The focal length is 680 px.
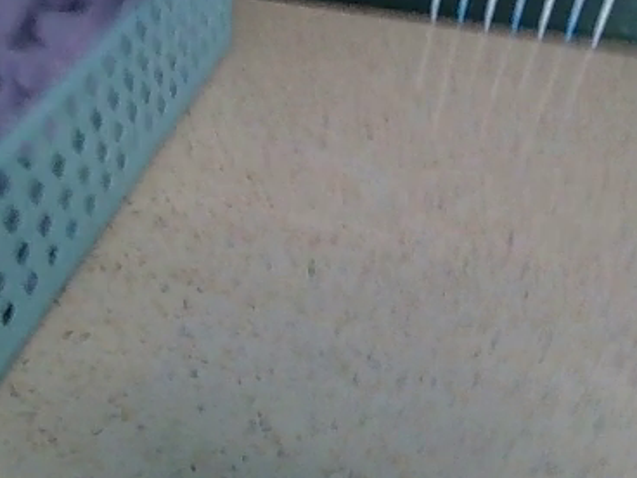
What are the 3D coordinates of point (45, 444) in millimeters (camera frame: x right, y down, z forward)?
(-91, 68, 222)

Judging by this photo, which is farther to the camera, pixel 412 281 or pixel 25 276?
pixel 412 281

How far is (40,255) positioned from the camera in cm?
24.0

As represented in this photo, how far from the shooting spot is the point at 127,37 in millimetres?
261

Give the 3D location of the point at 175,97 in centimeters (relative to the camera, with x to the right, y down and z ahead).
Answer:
(-7.1, -7.0, 33.6)

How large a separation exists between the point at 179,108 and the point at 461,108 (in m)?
0.159

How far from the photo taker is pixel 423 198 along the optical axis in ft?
1.072

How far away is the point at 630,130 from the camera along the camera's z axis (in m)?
0.384

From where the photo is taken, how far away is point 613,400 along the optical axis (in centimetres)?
25.2

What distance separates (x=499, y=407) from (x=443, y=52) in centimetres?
25.7

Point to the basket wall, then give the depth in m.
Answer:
(23,234), 0.225 m

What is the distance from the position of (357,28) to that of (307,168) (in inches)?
5.97

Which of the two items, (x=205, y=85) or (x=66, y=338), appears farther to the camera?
(x=205, y=85)

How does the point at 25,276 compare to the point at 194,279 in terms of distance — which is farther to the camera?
the point at 194,279

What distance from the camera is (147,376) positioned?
243 mm

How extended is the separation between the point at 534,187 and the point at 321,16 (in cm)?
19.9

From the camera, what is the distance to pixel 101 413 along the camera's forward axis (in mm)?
232

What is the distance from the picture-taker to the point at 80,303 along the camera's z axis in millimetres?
265
